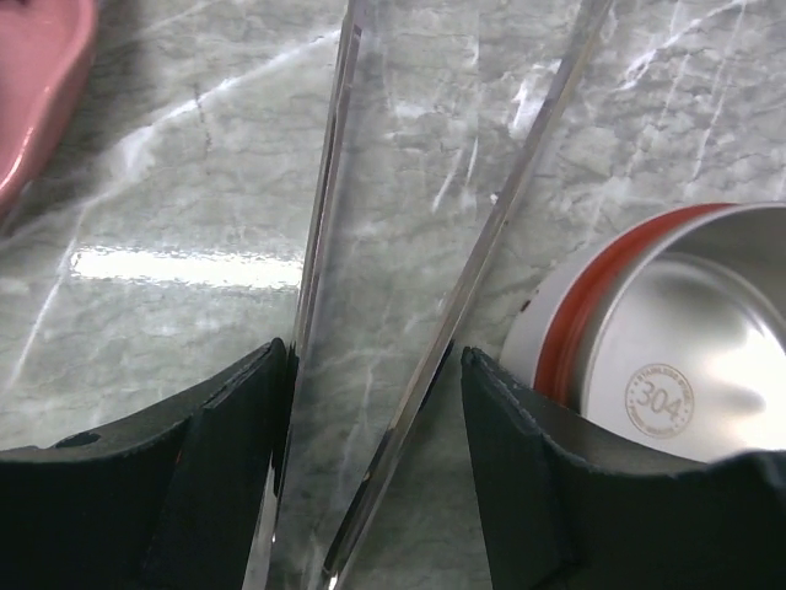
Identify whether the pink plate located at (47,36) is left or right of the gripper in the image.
Measured against the claw, the pink plate located at (47,36) lies left.
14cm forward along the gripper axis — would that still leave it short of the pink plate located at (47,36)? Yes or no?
no
